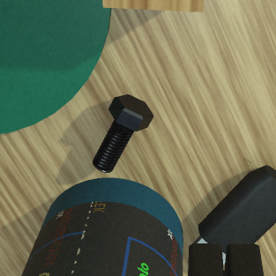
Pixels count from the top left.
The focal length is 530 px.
The plug near <248, 209> has a depth from the camera of 0.184 meters.
The estimated depth of the bolt near <122, 130> from the camera is 0.174 meters.
Measured point to point, the spot at <225, 106> and the plug near <248, 209> are 0.037 meters apart.
The spot at <228, 82> is at a depth of 0.173 meters.
The estimated distance from the bolt near <122, 130> to the spot at <93, 78> is 0.020 meters.
The range from the camera to the spot at <250, 227> is 0.187 meters.
distance from the spot at <137, 192> to the spot at <250, 227> is roughly 0.042 meters
The distance between the lens and the spot at <137, 192> is 0.189 meters.
